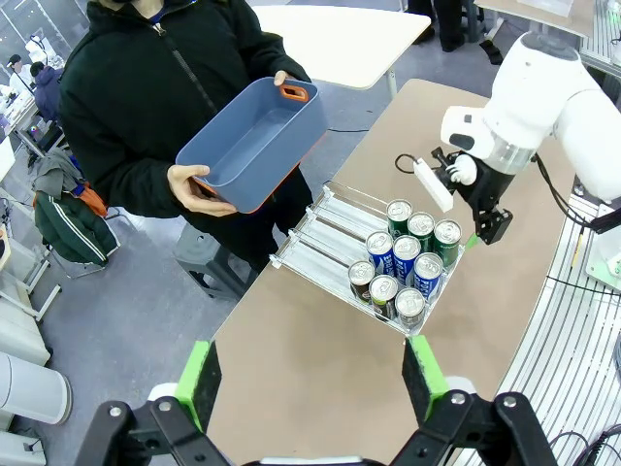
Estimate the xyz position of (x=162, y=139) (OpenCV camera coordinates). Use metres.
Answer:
(-0.319, -0.204, 0.679)

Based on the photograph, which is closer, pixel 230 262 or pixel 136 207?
pixel 136 207

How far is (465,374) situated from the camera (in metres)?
0.60

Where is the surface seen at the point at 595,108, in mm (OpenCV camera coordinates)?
(310, -139, 273)

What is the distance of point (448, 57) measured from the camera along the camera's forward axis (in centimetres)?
243.9

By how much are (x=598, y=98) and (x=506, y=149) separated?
0.444 feet

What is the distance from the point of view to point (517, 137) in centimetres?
34.7

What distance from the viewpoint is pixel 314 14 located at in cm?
150.2

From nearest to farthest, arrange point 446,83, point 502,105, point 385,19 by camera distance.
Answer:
point 502,105, point 385,19, point 446,83

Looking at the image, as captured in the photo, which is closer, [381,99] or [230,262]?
[230,262]

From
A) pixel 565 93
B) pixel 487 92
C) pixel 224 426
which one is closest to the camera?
pixel 565 93

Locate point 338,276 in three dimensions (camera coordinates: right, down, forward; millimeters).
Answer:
(58, 92, 781)

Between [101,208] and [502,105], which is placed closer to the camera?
[502,105]

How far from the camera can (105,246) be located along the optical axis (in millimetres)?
2135

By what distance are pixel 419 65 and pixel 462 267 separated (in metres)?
2.31

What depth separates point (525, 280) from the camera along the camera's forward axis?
0.66 meters

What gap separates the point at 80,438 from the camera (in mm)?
1603

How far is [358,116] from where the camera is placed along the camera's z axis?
2.33 metres

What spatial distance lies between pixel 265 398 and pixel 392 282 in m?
0.37

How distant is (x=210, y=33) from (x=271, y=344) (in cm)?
69.6

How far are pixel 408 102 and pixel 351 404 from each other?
2.822 feet

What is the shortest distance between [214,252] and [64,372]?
162.2 centimetres

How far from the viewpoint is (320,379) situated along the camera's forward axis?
681 mm
